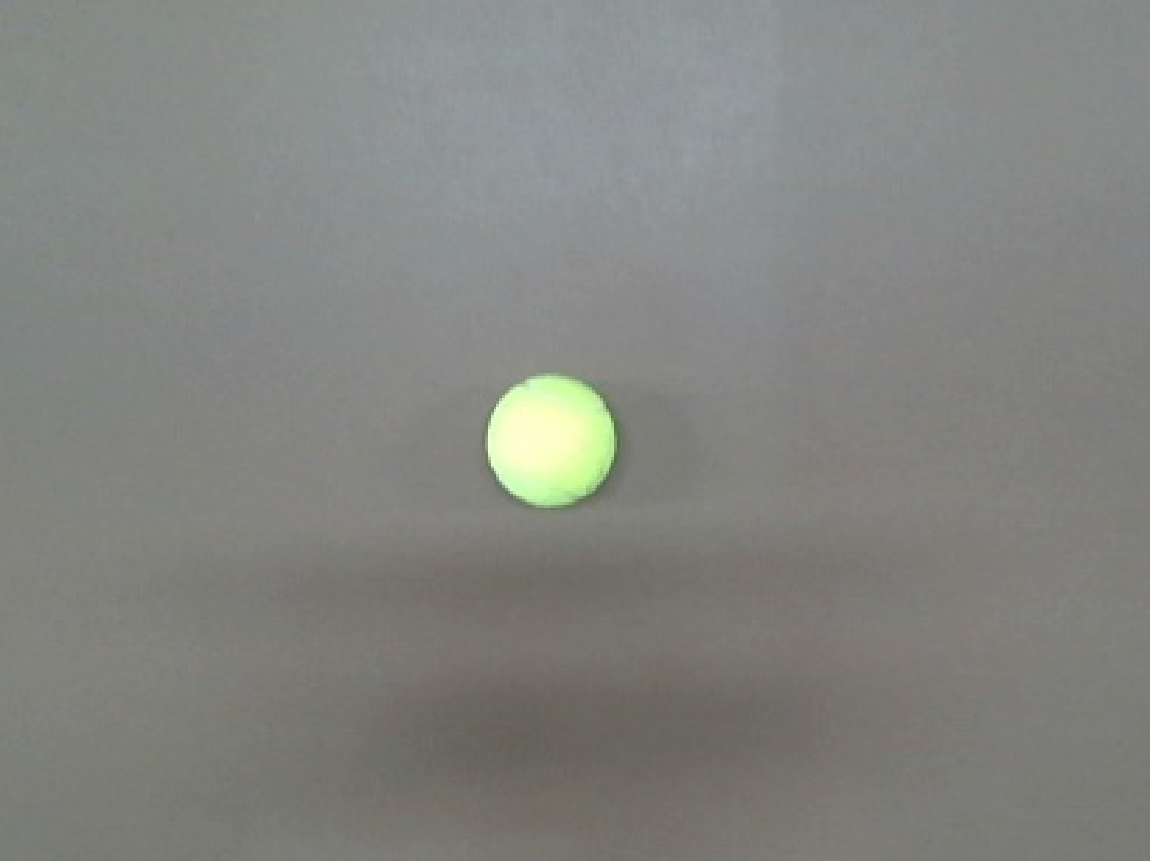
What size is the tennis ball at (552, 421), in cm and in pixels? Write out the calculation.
Physical size ≈ 6.6 cm
Edges: (552, 374), (552, 506)
Size in the image = 506 − 374 = 132 px
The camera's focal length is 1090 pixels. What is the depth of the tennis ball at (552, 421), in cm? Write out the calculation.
Depth = focal length × physical size ÷ size in the image = 1090 × 6.6 ÷ 132 = 54.5 cm
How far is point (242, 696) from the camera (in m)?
0.608
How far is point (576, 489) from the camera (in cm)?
54.7
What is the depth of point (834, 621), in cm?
60.7
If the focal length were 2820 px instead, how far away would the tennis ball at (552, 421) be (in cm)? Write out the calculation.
Depth = focal length × physical size ÷ size in the image = 2820 × 6.6 ÷ 132 = 141.0 cm
